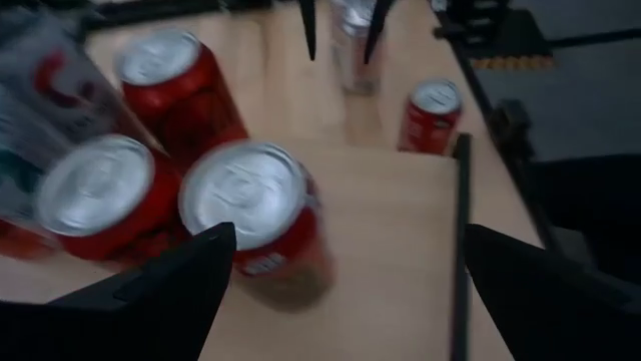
Suppose a tracker confused the two and placed the Coke can at [359, 73] at the red can at [178, 99]'s location. In the image, is its error toward the right or left?
A. left B. right
A
Suppose a fan blew on the red can at [178, 99] from the side that faces away from the centre of the picture. Which way would it get pushed, right or left?
A. left B. right
B
Assuming they are the same real size, which would fill more of this camera's frame, the red can at [178, 99] or the Coke can at [359, 73]?
A. the Coke can B. the red can
B
Sorting objects by depth in ascending order, with depth measured from the camera, which comes first, the red can at [178, 99] or the Coke can at [359, 73]?
A. the Coke can B. the red can
B
